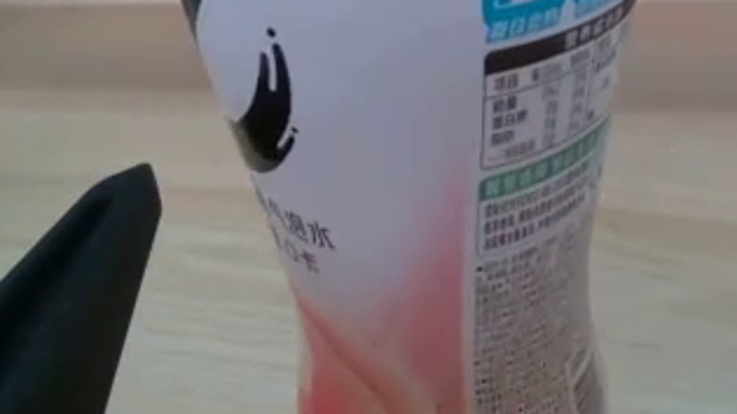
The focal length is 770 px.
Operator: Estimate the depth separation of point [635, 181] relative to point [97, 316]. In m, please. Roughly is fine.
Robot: 0.19m
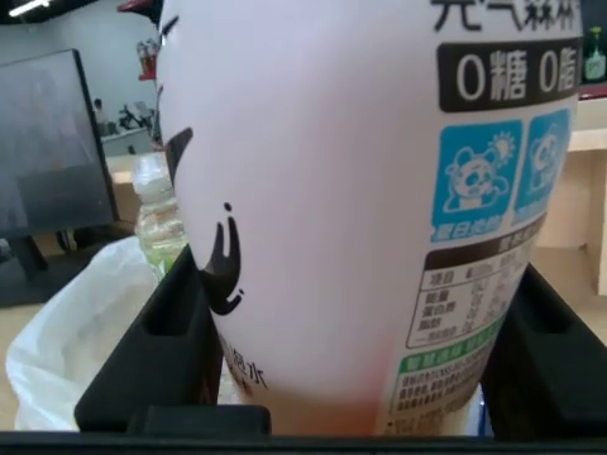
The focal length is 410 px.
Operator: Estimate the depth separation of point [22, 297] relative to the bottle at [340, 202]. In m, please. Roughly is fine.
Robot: 0.67m
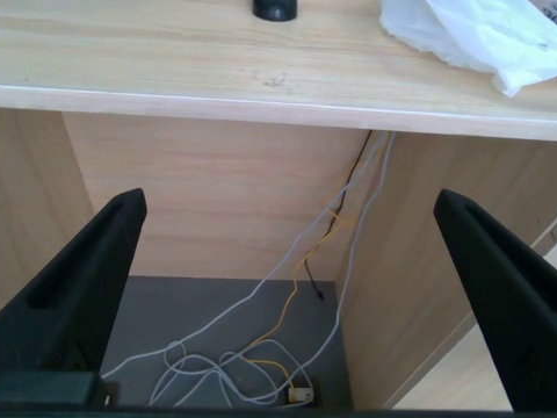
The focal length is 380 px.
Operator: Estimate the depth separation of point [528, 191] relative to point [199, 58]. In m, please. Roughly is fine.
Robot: 0.14m
